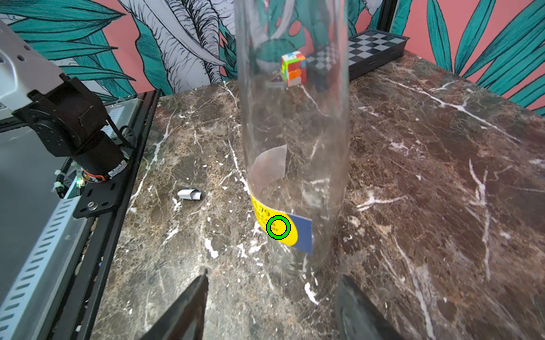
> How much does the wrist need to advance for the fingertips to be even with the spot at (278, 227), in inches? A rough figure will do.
2 inches
